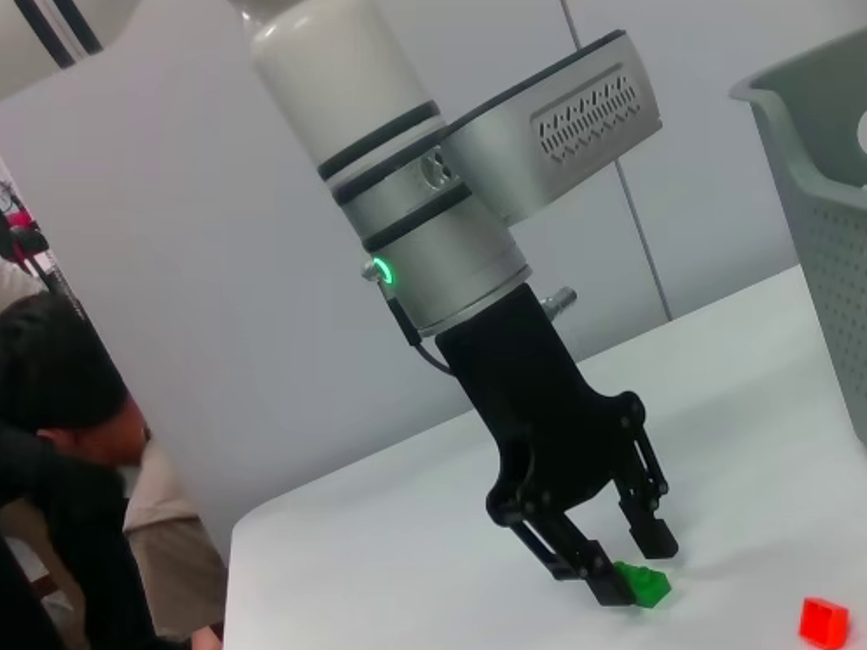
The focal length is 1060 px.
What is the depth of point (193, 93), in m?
0.723
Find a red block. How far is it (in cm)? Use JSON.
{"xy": [825, 621], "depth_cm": 42.4}
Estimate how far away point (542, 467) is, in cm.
45.7
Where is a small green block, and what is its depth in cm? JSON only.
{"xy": [651, 586], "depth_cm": 49.6}
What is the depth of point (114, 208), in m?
0.731
